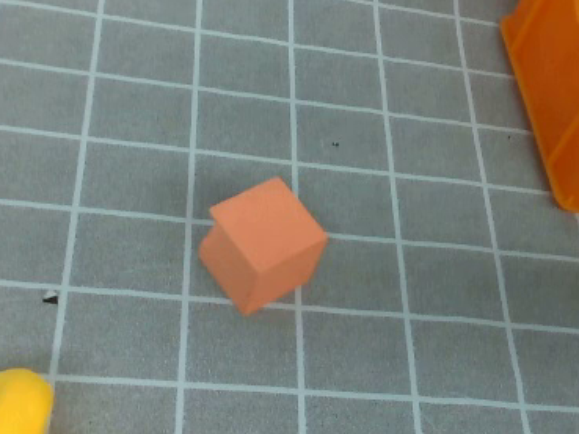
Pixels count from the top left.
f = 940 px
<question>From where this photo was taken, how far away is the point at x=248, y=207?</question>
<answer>39.0 cm</answer>
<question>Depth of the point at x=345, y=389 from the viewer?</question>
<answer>39.4 cm</answer>
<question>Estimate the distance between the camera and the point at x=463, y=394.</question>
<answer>40.4 cm</answer>
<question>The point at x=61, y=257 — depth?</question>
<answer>40.3 cm</answer>
